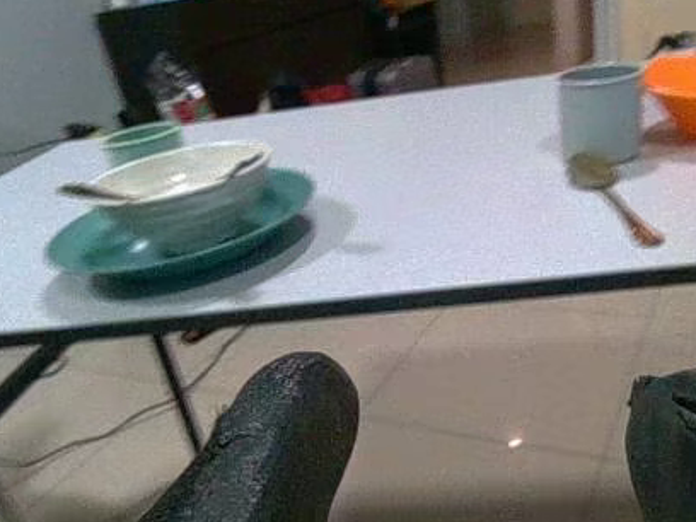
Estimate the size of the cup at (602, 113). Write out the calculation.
True size: about 7.0 cm
Edges: (560, 113), (640, 113)
Size in the image = 640 - 560 = 80 px
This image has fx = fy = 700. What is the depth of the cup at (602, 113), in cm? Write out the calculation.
Depth = focal length * true size / size in the image = 700 * 7.0 / 80 = 61.2 cm
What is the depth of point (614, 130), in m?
0.623
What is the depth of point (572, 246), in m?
0.493
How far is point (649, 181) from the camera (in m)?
0.577
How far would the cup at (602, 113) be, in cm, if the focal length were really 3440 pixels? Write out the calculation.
Depth = focal length * true size / size in the image = 3440 * 7.0 / 80 = 301.0 cm
